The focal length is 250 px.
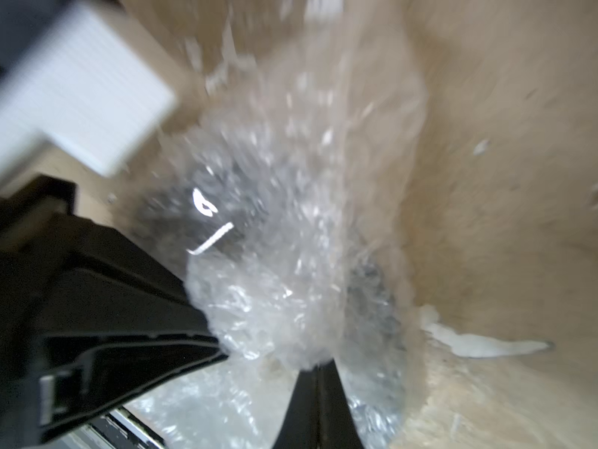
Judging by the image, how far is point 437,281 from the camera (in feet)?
0.310

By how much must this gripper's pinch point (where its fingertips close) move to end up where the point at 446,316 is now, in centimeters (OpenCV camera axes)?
(5.2, -1.6, 0.1)

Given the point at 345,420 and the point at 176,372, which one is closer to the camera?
the point at 345,420

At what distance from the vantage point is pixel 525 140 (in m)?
0.075

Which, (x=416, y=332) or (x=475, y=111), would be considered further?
(x=416, y=332)

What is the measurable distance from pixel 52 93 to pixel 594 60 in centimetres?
13.4

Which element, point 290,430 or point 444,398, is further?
point 444,398

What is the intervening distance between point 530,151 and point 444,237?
3.6 cm

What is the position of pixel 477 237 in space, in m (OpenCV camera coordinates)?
(0.064, 0.004, 0.086)

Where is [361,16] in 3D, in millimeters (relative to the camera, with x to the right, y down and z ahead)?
(22, -67, 85)

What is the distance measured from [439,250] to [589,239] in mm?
43

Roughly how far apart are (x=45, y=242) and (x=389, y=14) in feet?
0.440

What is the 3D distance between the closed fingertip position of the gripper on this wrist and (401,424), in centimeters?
5.8

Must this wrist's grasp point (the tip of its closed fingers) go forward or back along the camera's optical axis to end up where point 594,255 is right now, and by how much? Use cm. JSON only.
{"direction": "back", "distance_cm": 2.1}

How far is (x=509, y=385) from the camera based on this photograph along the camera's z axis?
0.092 meters

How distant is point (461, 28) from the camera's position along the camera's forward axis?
2.96 inches

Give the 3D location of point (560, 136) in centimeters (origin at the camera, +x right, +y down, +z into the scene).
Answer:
(8.0, -2.5, 7.1)

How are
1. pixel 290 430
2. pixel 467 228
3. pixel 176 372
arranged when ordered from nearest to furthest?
pixel 290 430
pixel 467 228
pixel 176 372

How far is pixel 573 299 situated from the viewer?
0.258 feet

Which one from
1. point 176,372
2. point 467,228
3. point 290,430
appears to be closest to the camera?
point 290,430

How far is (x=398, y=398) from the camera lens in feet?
0.364

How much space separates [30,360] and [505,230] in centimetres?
15.0

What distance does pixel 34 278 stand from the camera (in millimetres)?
77

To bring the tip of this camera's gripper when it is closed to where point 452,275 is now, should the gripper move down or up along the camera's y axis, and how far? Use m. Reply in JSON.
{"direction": "up", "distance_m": 0.032}

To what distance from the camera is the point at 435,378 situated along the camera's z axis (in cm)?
10.3

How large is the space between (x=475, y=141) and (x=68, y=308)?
136 mm

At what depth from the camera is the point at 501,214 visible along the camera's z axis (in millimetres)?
82
